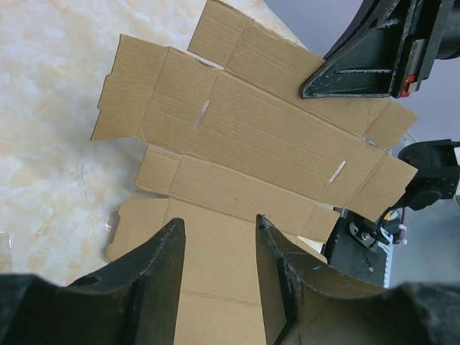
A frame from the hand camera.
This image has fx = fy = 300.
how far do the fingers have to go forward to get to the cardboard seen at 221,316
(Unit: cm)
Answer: 2.0 cm
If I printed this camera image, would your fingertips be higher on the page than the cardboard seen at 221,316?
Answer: yes
